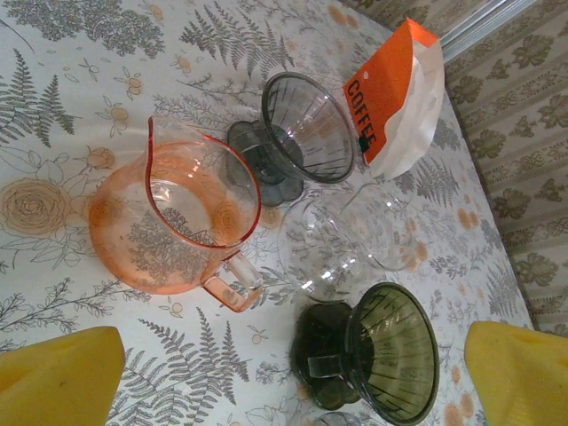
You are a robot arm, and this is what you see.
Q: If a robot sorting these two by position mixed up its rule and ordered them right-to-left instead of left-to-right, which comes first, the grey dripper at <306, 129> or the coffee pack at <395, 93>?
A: the coffee pack
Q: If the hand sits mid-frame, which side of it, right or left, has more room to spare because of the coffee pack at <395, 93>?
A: left
